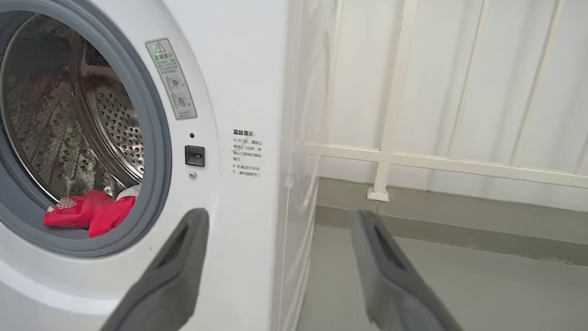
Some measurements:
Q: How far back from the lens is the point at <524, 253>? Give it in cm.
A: I'd say 117.3 centimetres.
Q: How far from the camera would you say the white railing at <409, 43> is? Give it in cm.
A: Approximately 116.9 centimetres.
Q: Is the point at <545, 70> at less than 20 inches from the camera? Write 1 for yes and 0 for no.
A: 0
